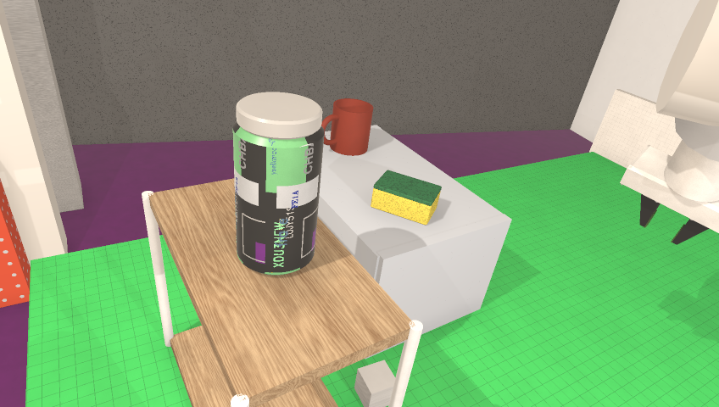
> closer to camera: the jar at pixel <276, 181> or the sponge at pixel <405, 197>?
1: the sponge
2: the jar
2: the jar
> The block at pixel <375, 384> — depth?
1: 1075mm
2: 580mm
2: 580mm
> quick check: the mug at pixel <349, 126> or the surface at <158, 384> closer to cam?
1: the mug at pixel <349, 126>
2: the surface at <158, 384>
2: the surface at <158, 384>
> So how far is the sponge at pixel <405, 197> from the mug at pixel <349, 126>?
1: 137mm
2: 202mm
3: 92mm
2: 202mm
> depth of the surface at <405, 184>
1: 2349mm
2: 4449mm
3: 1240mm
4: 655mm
4: 655mm
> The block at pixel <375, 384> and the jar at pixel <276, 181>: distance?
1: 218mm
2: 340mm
2: 340mm
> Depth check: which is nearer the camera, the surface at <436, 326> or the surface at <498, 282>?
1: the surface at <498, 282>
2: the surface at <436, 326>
2: the surface at <436, 326>
